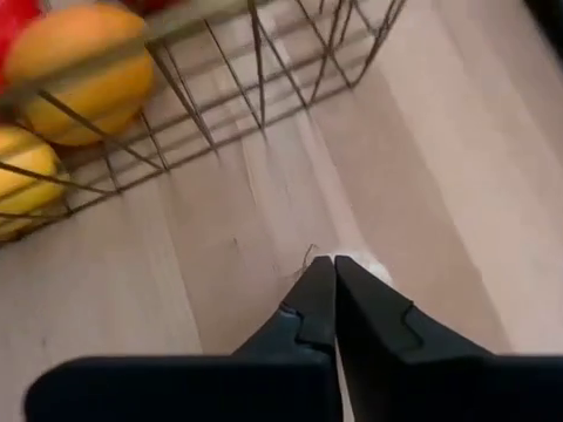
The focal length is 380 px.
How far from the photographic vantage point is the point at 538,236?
0.624 feet

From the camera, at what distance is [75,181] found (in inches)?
8.65

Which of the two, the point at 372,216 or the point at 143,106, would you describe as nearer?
the point at 372,216

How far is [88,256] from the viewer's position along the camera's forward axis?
0.687 ft

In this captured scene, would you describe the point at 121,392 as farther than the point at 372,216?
No

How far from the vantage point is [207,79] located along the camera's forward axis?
231 millimetres

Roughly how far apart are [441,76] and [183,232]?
0.170m

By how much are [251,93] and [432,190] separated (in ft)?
0.382

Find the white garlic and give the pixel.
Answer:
[374,270]

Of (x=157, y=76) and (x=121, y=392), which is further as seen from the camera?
(x=157, y=76)

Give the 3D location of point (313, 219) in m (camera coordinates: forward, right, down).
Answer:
(0.203, 0.017, 0.005)

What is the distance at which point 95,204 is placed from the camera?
8.52 inches

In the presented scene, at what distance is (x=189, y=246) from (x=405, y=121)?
137 millimetres

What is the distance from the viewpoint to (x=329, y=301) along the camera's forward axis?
3.05 inches

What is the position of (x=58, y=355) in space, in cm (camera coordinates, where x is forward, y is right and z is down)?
(19.7, -11.4, 7.4)

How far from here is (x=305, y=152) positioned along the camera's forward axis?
213 mm

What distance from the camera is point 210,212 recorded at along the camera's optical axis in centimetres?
20.9

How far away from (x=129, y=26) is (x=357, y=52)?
0.412ft
